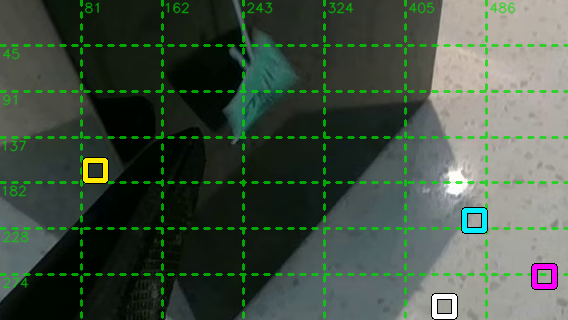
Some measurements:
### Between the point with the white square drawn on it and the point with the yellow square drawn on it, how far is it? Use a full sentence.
The segment joining the point with the yellow square drawn on it and the point with the white square drawn on it has a length of 4.2 in.

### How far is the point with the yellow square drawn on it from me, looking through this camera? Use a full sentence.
Looking through the camera, the point with the yellow square drawn on it is about 5.4 in away.

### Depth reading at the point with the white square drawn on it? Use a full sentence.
The estimated depth of the point with the white square drawn on it from the camera is 7.3 in.

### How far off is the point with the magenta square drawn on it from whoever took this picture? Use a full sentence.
The estimated depth of the point with the magenta square drawn on it from the camera is 7.3 in.

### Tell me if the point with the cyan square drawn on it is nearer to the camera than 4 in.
No

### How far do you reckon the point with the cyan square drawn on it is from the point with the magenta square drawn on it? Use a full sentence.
Going straight from the point with the cyan square drawn on it to the point with the magenta square drawn on it covers 1.2 in.

